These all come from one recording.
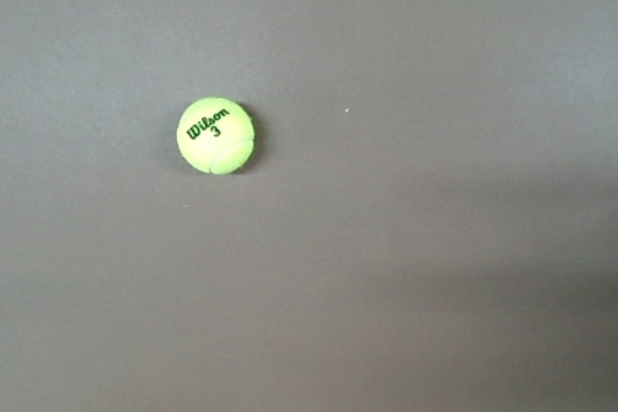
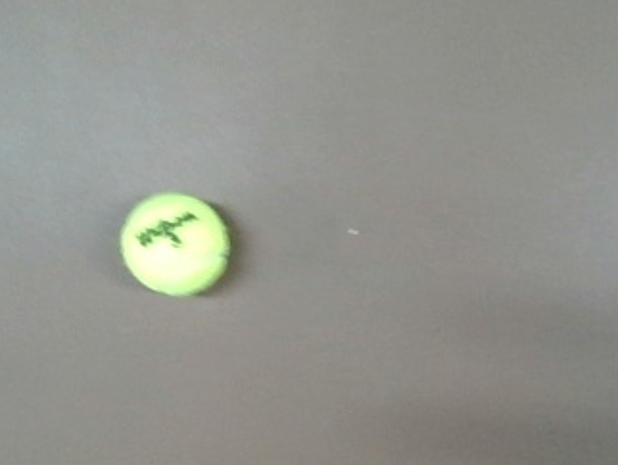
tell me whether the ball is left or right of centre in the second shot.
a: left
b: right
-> a
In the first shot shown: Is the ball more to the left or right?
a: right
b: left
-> b
